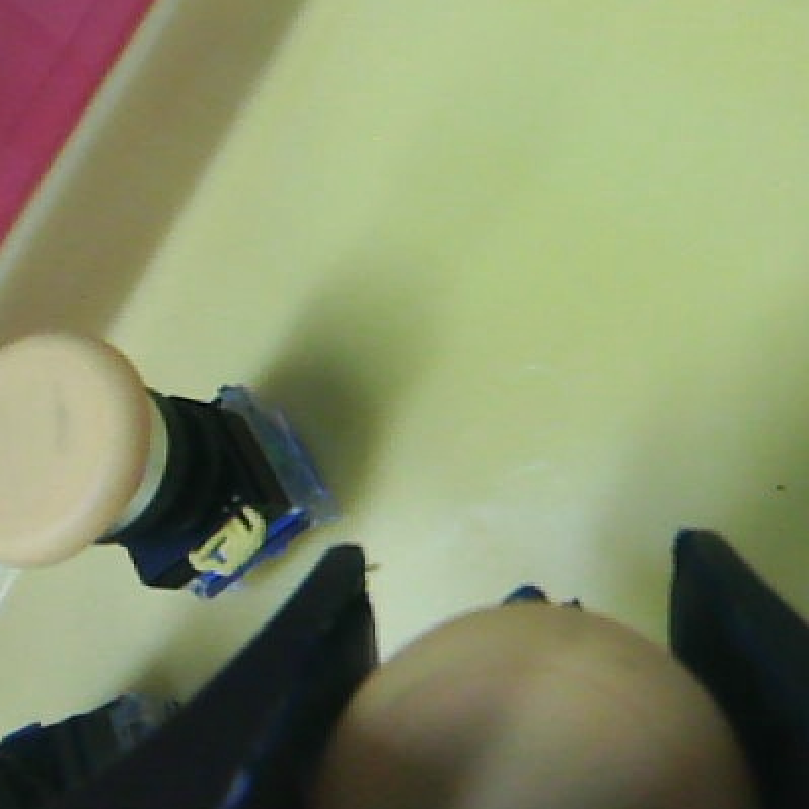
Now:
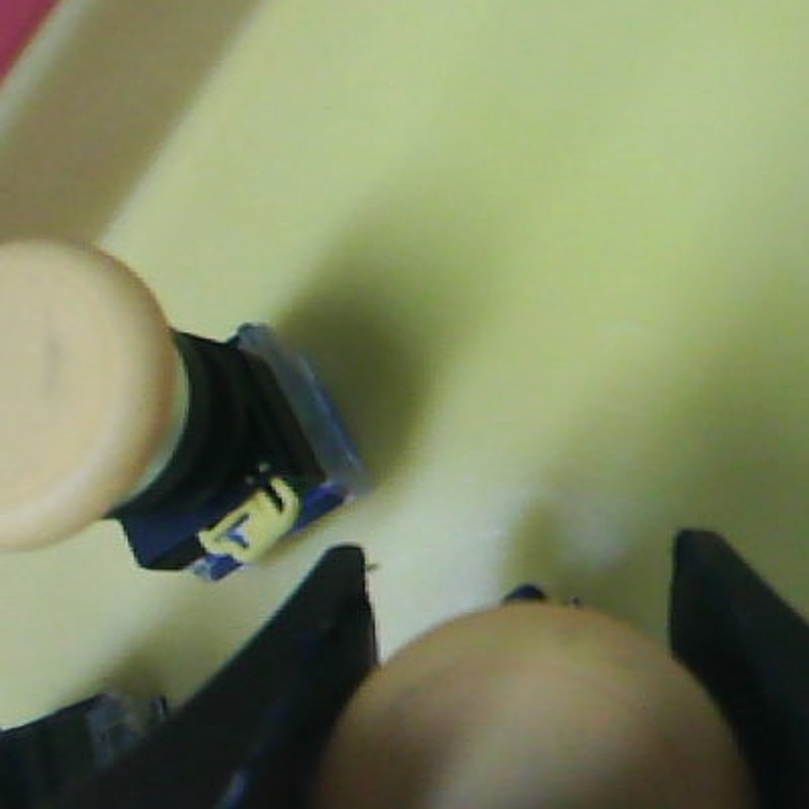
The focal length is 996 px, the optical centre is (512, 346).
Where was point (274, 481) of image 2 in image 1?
[245, 509]
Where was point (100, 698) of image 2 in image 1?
[122, 699]
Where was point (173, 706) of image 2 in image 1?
[181, 703]
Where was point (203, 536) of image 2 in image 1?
[192, 557]
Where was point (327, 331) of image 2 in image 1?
[298, 386]
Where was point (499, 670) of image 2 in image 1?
moved
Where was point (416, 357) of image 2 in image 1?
[371, 404]
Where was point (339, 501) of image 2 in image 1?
[307, 525]
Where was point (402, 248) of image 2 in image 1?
[357, 313]
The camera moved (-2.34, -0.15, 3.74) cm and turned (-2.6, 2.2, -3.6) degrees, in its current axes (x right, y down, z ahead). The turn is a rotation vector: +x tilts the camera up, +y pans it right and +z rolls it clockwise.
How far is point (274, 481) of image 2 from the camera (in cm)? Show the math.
In image 1: (245, 509)
Lens distortion: small
With the camera's turn undone = (245, 509) rotated by (2.6, -2.2, 3.6) degrees = (197, 446)
Shift in x = 197 - 274 = -77 px
Pixels from centre = 197 - 512 = -315 px
Depth = (focal length * move right - pixels from centre * move ahead) / shift = (996 * (-2.34) - (-315) * 3.74) / (-77) = (-2330.64 - (-1178.1)) / (-77) = -1152.54 / (-77) = 15.0 cm
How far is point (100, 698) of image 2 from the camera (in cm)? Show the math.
In image 1: (122, 699)
Lens distortion: small
With the camera's turn undone = (122, 699) rotated by (2.6, -2.2, 3.6) degrees = (63, 628)
Shift in y = 628 - 698 = -70 px
Pixels from centre = 628 - 346 = 282 px
Depth = (focal length * move down - pixels from centre * move ahead) / shift = (996 * (-0.15) - 282 * 3.74) / (-70) = (-149.4 - 1054.68) / (-70) = -1204.08 / (-70) = 17.2 cm
